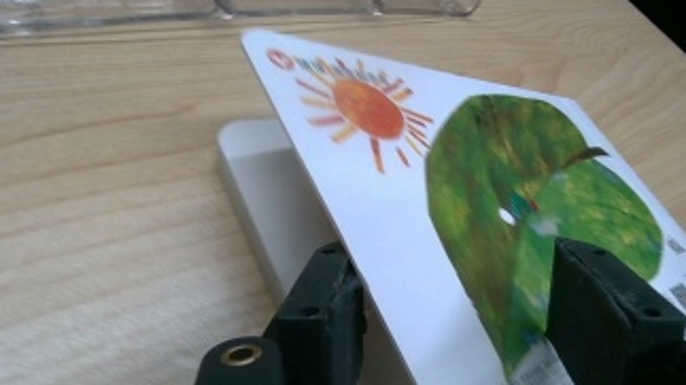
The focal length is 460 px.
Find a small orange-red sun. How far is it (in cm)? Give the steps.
Location: (364, 103)
Edge pixels: (310, 72), (421, 147)
Size in the image = √((421 − 310)² + (147 − 72)²) = 134 px
True size ≈ 3.5 cm
Distance from the camera = focal length × true size ÷ size in the image = 460 × 3.5 ÷ 134 = 12.0 cm
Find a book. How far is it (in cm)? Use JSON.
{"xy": [464, 169], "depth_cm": 13.7}
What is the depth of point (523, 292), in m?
0.112
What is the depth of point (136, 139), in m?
0.134
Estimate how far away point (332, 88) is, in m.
0.120
